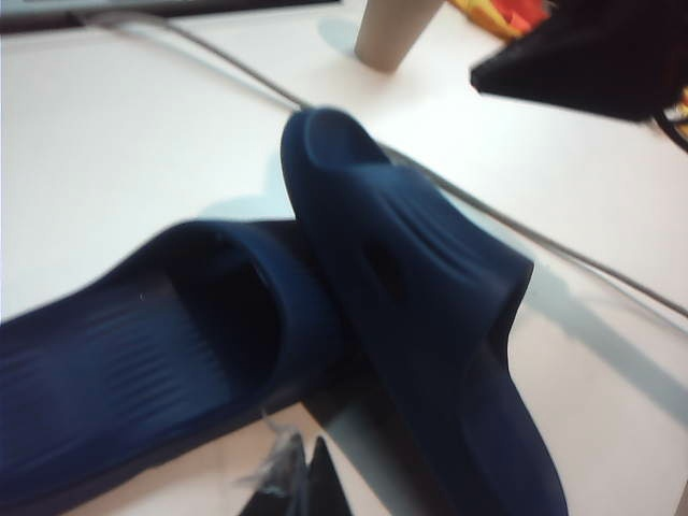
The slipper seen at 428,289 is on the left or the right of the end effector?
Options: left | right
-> right
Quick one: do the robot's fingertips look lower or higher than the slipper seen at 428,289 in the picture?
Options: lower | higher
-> lower
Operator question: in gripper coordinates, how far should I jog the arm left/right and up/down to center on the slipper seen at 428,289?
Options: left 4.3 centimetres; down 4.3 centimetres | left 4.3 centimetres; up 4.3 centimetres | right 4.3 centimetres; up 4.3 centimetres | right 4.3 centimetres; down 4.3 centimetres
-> right 4.3 centimetres; down 4.3 centimetres
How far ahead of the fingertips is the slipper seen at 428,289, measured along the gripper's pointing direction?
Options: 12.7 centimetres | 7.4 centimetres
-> 12.7 centimetres
